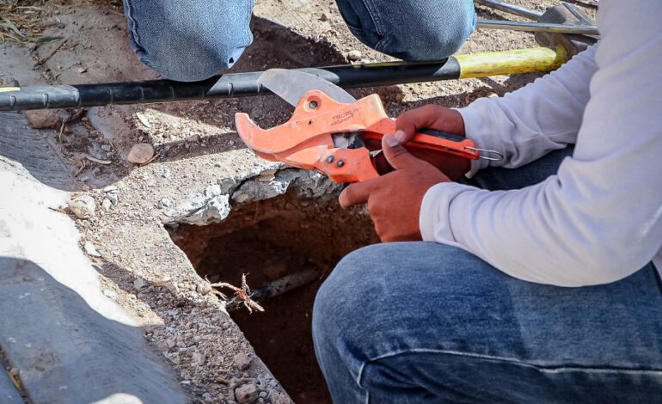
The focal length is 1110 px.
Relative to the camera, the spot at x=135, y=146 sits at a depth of 1.31 m.
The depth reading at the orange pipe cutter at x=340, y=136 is 1.09 m.
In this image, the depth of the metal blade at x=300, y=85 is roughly 1.15 m.
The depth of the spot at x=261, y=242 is 1.51 m.
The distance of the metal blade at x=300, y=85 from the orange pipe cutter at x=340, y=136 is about 0.09 m.
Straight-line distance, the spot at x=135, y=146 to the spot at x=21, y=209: 0.17 m.
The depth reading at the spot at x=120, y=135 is 1.33 m.
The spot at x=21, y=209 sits 1.19 m from the camera.
